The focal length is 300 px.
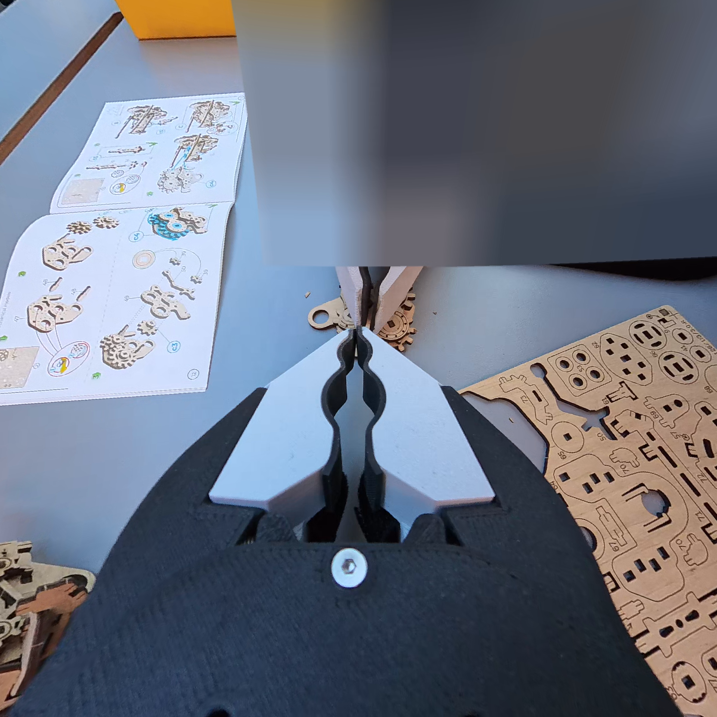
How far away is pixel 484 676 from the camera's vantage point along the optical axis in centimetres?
4.0

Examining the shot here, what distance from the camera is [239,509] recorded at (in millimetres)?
64

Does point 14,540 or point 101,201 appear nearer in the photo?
point 14,540

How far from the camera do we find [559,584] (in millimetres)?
51

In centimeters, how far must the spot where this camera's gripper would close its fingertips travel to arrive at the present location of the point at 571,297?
13.8

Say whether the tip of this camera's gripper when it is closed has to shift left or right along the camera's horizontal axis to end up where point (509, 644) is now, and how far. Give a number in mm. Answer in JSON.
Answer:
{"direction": "right", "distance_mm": 22}

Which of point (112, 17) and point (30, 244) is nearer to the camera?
point (30, 244)

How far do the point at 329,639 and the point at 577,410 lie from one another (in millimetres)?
166

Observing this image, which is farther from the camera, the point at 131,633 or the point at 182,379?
the point at 182,379

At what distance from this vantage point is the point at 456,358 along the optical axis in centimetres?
17.2

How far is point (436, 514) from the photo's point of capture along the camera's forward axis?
62mm

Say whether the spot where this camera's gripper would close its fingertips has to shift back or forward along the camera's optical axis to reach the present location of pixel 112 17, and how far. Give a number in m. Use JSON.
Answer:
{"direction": "forward", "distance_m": 0.226}

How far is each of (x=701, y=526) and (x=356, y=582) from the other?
174mm

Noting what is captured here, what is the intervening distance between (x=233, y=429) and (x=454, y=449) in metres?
0.058

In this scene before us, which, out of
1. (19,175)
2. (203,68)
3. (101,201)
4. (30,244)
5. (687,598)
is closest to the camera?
(687,598)

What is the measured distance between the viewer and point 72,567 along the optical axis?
0.134m

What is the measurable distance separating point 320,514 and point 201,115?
14.01 inches

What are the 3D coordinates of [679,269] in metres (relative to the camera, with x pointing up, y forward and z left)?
(0.054, 0.182, -0.194)

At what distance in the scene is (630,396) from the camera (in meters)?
0.157

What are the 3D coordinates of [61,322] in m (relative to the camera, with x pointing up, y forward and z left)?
(0.022, 0.188, 0.185)

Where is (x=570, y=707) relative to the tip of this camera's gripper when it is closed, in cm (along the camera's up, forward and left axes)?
(-5.8, -11.5, -2.7)

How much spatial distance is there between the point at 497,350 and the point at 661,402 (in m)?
0.083

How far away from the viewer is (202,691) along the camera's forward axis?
39mm

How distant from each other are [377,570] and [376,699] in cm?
1.4

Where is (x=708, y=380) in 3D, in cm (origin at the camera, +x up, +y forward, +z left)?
(-1.2, 15.9, -18.5)

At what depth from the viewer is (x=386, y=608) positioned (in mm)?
46

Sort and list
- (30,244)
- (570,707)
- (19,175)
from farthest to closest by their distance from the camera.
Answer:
1. (19,175)
2. (30,244)
3. (570,707)
